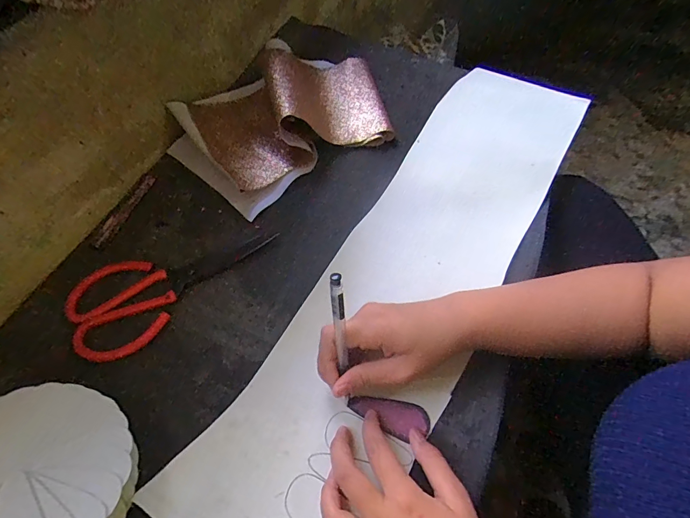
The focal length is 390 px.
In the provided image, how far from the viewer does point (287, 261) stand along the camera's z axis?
0.407m

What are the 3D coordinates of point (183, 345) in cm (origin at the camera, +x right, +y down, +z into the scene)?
(-15.1, 8.1, 35.9)

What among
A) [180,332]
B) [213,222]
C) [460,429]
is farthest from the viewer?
[213,222]

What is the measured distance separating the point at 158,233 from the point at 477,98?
43.2cm

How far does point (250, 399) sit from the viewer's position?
0.329 metres

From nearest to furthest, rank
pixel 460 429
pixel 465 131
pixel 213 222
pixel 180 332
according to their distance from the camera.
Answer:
pixel 460 429 < pixel 180 332 < pixel 213 222 < pixel 465 131

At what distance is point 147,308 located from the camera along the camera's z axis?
36.8cm

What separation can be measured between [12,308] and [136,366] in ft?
0.476

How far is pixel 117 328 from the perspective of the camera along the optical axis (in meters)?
0.359

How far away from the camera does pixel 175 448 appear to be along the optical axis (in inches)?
12.30

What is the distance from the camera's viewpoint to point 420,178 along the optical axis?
0.450 meters

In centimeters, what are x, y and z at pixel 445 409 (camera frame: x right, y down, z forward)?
(8.6, 12.8, 32.7)

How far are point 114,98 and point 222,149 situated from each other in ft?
0.375

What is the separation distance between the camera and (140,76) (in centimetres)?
41.0

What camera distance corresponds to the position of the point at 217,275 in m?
0.395

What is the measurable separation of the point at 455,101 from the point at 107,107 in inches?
15.96

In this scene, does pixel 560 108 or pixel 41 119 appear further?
pixel 560 108

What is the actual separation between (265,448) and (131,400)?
0.126 meters

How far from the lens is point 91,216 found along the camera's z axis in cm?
41.4

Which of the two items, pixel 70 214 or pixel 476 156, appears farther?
pixel 476 156

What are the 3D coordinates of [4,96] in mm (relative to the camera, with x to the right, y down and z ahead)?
(-271, -129, 306)

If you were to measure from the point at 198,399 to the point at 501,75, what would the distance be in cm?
57.2

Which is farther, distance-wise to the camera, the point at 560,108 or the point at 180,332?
the point at 560,108
